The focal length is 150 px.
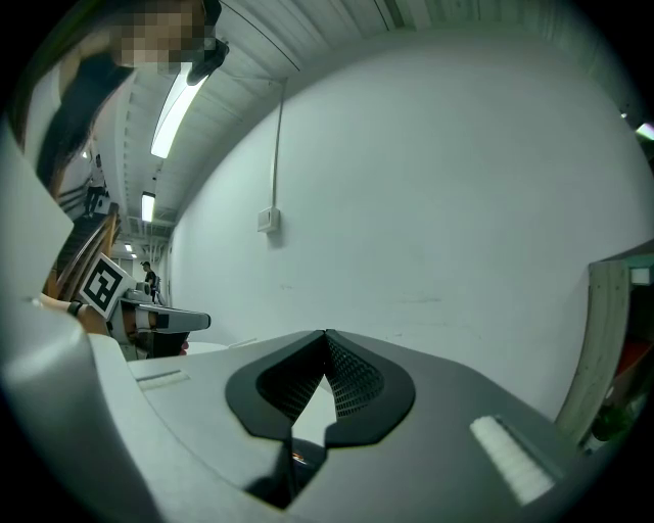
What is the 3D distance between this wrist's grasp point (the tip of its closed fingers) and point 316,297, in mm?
361

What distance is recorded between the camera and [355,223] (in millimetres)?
413

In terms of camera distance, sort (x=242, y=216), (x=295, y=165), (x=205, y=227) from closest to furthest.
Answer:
(x=295, y=165) < (x=242, y=216) < (x=205, y=227)

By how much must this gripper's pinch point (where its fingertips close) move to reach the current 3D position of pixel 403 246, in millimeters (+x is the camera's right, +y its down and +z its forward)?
(181, -81, 236)

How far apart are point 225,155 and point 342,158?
1.34 meters

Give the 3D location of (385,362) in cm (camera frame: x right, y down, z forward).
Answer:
(2.8, 5.1, 6.5)

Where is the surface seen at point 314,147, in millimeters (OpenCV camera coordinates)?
(-58, -432, 523)

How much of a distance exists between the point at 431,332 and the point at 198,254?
5.528 ft

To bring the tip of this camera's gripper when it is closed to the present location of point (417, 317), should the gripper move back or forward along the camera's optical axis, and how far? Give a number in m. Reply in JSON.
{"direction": "forward", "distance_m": 0.204}

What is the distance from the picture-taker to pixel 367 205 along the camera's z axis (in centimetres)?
39.8

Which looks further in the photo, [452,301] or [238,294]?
[238,294]

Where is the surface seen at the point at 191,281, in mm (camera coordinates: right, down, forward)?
(-1456, 241, 1310)

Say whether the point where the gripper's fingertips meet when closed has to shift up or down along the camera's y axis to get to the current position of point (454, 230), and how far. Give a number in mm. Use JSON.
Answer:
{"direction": "up", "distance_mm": 116}

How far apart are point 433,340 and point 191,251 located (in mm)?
2052

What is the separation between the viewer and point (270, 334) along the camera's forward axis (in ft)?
1.85

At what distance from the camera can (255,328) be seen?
619mm

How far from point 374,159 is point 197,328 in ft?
1.81

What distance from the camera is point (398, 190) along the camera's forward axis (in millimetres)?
356

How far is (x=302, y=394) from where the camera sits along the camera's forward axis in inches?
3.18

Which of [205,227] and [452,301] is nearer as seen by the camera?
[452,301]

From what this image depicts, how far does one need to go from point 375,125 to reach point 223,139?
1829 millimetres

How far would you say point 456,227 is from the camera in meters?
0.28

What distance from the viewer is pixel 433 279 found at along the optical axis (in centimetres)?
30.1

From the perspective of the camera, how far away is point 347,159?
0.44 meters

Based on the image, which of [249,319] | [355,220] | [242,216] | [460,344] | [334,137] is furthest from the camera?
[242,216]

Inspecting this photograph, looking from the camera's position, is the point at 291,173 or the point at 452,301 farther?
the point at 291,173
